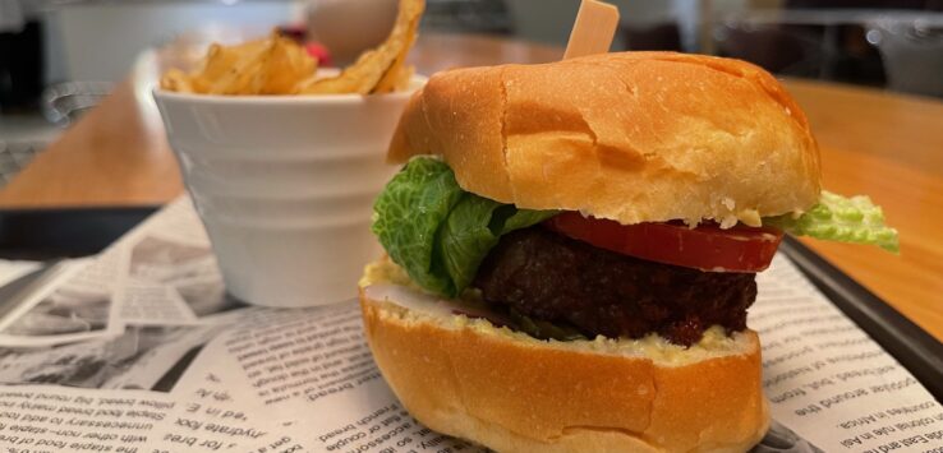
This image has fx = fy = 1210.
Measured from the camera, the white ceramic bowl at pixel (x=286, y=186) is 0.414 metres away.
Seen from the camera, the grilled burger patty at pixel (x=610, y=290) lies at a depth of 0.319 metres.
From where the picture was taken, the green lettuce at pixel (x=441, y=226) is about 0.335 metres away.
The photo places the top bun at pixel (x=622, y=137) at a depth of 0.298 metres.
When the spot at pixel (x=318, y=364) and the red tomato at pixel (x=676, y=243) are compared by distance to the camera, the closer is the red tomato at pixel (x=676, y=243).
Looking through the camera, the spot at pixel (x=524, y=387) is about 0.313 metres away.
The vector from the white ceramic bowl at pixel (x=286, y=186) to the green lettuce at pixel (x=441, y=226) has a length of 0.097 metres.
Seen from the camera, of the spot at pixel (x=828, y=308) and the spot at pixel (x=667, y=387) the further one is the spot at pixel (x=828, y=308).
